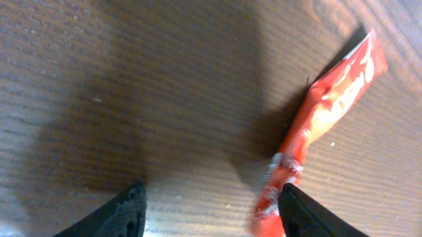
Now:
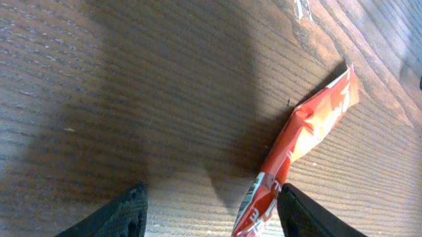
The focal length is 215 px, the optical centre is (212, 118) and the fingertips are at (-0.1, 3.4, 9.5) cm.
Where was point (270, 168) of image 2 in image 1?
[286, 149]
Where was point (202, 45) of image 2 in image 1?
[223, 18]
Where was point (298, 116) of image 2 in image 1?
[314, 93]
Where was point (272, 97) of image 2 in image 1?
[292, 74]
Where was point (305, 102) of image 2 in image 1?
[322, 78]
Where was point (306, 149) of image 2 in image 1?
[325, 128]
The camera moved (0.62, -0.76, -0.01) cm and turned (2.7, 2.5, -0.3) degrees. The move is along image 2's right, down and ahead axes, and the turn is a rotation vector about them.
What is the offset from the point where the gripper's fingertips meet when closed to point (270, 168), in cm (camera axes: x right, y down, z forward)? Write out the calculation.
Match in image 1: (286, 149)
Lens distortion: small
Corrected for the turn = (286, 149) rotated by (-2.7, -2.5, 0.3) degrees = (276, 159)
Shift in y = 159 - 168 = -9 px, too small to triangulate
Estimated depth ~ 12.0 cm
Right of the camera = (x - centre x) * depth / focal length = (270 - 212) * 12.0 / 215 = 3.2 cm
Down from the camera = (y - centre y) * depth / focal length = (168 - 118) * 12.0 / 215 = 2.8 cm
Offset = (right, down, depth) - fingertips = (3.2, 2.8, 12.0) - (-0.1, 3.4, 9.5) = (3.3, -0.6, 2.5) cm
Between the fingers? no
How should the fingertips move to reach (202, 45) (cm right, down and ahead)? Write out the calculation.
Match in image 1: (223, 18)
Lens distortion: small
Corrected for the turn = (223, 18) rotated by (-2.7, -2.5, 0.3) degrees = (214, 30)
Shift in y = 30 - 45 = -15 px
Pixels from centre = 30 - 118 = -88 px
Depth = (focal length * move down - pixels from centre * move ahead) / shift = (215 * (-0.76) - (-88) * (-0.01)) / (-15) = (-163.4 - 0.88) / (-15) = -164.28 / (-15) = 11.0 cm
Right of the camera = (x - centre x) * depth / focal length = (202 - 212) * 11.0 / 215 = -0.5 cm
Down from the camera = (y - centre y) * depth / focal length = (45 - 118) * 11.0 / 215 = -3.7 cm
Offset = (right, down, depth) - fingertips = (-0.5, -3.7, 11.0) - (-0.1, 3.4, 9.5) = (-0.4, -7.1, 1.5) cm
Between the fingers? no
